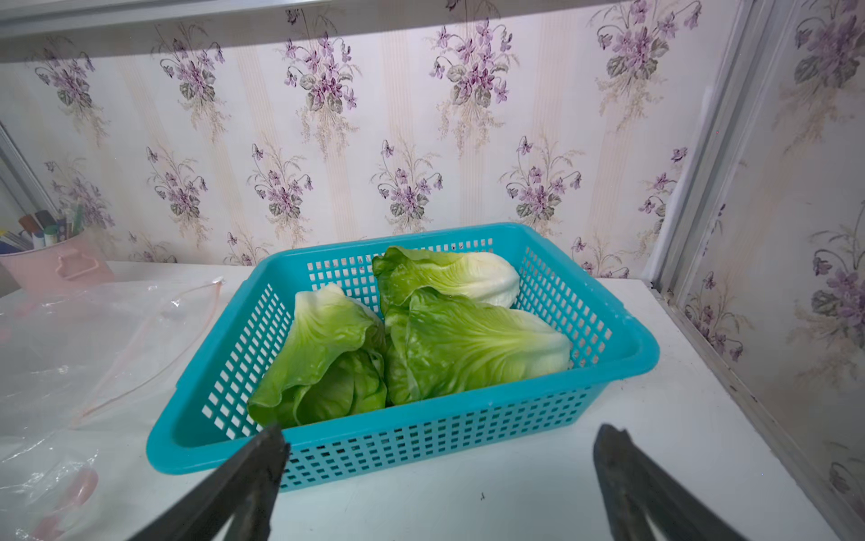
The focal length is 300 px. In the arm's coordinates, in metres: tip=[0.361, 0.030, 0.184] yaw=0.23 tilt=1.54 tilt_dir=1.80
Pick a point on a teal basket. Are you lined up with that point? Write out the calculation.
Teal basket: pixel (422, 434)
Where the gripper would land, going straight down: below the picture
Offset right in the picture ~ -0.018 m
Offset up in the picture ~ 0.089 m
Picture right, in the arm's axes = (cos(yaw), sin(yaw)) = (cos(0.23), sin(0.23)) = (0.974, 0.228)
Picture up, in the arm's axes = (-sin(yaw), cos(yaw)) = (-0.228, 0.974)
Move = offset right * picture right + offset up * picture up = -0.018 * (0.974, 0.228) + 0.089 * (-0.228, 0.974) = (-0.038, 0.083) m
New position = tip + move = (0.361, 0.030) + (-0.038, 0.083) = (0.323, 0.113) m
Distance to move = sqrt((-0.038)**2 + 0.083**2) = 0.091 m
Lined up (within 0.02 m)? 0.091 >= 0.02, so no
